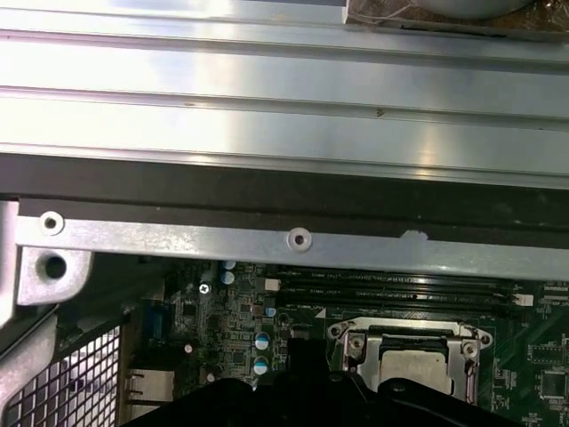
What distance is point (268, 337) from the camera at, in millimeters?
roughly 216 mm
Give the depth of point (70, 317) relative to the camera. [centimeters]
roughly 9.7 cm
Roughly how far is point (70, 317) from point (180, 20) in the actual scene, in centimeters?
roughly 22.3 cm
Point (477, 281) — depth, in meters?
roughly 0.216 m
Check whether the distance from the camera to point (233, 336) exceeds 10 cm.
yes
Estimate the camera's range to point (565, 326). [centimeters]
roughly 21.9 cm
